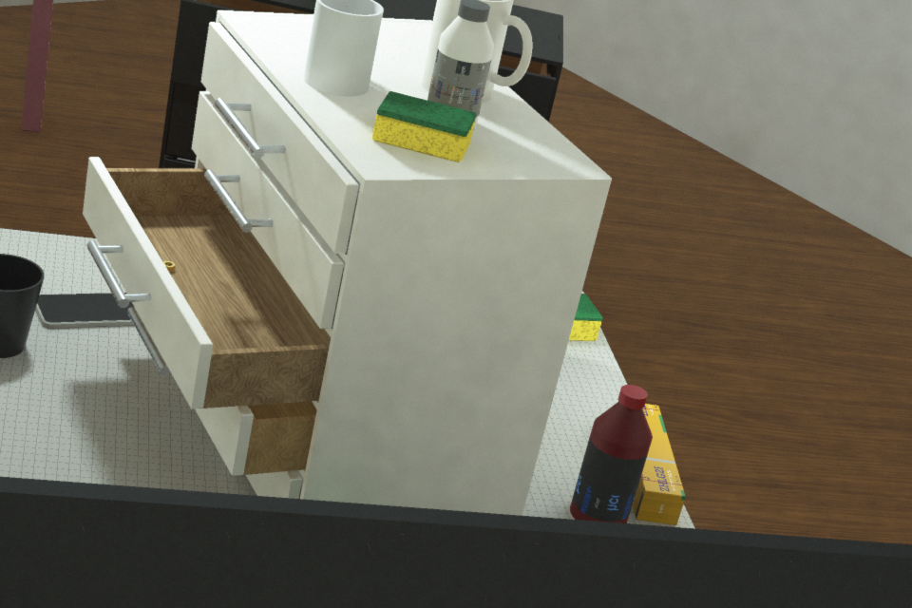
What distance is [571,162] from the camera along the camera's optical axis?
5.519 feet

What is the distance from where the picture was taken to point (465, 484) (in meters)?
1.786

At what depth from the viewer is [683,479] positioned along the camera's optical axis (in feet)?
11.021

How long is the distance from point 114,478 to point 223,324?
0.202m

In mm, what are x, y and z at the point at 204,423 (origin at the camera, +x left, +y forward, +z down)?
(257, 1727, 122)

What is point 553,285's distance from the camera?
5.577 feet

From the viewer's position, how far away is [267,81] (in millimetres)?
1738

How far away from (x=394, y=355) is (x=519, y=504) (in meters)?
0.277

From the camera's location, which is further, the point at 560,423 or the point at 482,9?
the point at 560,423

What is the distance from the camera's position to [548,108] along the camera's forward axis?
2975 mm

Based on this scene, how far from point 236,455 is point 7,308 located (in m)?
0.406

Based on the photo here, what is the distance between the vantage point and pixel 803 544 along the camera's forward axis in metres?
1.414

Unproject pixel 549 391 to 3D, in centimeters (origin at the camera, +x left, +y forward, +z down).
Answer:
(-9.8, 177.1, 9.2)

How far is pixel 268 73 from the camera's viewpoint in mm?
1744

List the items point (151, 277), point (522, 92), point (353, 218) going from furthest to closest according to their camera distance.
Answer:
point (522, 92) → point (151, 277) → point (353, 218)

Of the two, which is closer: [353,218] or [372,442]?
[353,218]

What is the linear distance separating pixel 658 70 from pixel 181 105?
248.5cm
